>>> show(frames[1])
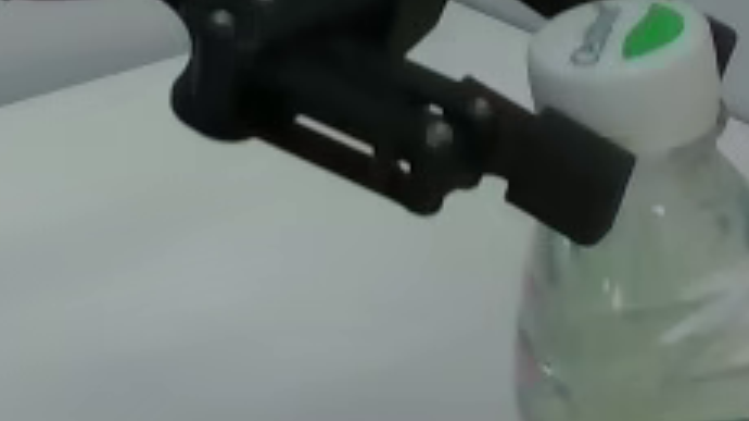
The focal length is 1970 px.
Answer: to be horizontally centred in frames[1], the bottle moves left.
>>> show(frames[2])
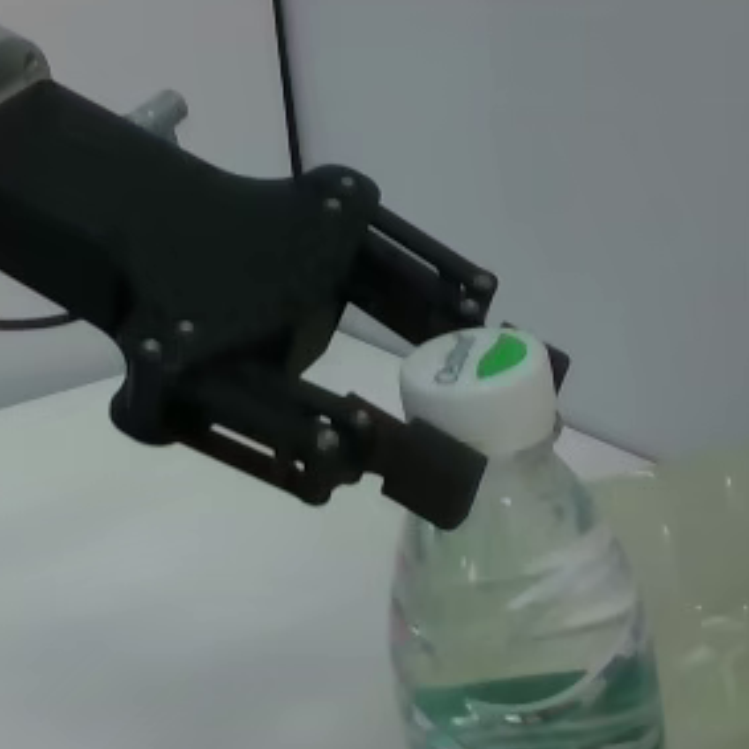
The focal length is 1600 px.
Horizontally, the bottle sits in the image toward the right.
